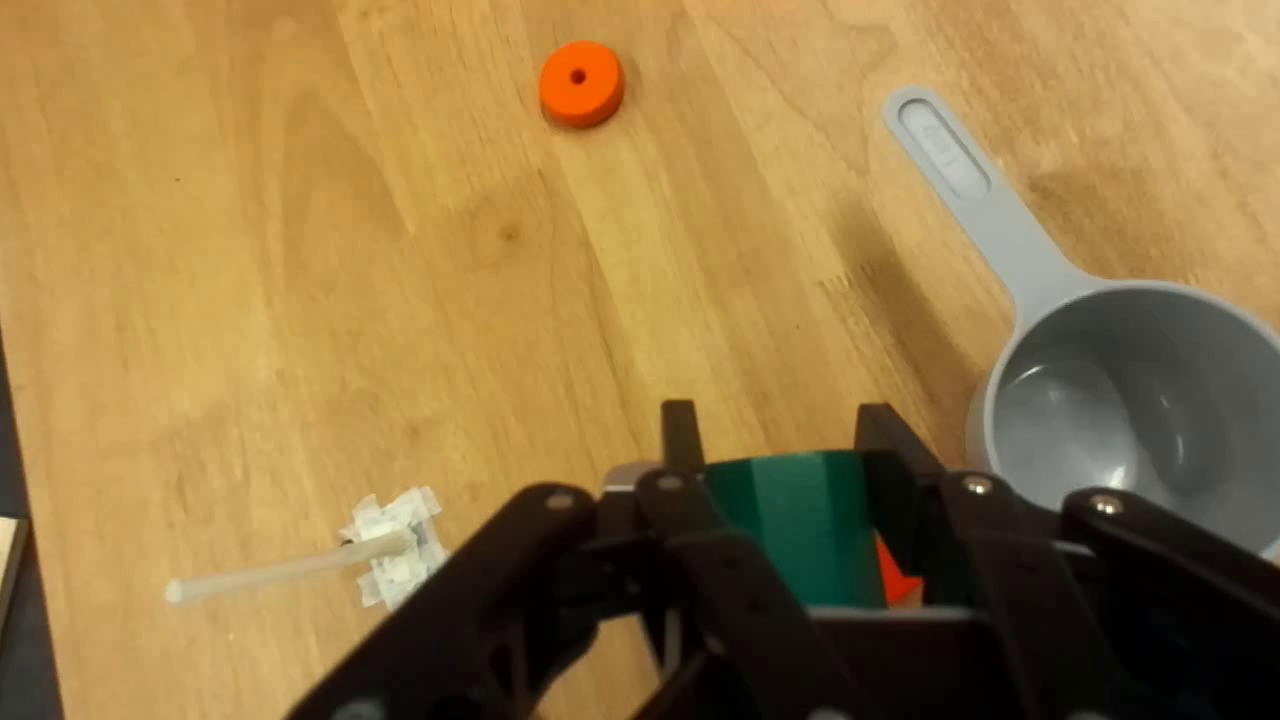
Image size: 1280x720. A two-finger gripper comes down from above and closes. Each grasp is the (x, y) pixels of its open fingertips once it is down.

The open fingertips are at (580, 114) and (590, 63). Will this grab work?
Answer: No

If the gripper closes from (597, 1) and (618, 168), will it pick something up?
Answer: Yes

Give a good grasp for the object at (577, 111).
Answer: [[526, 123], [643, 55]]

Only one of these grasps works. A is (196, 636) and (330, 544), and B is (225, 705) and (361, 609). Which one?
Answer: A

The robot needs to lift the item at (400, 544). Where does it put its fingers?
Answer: [[258, 528], [290, 604]]

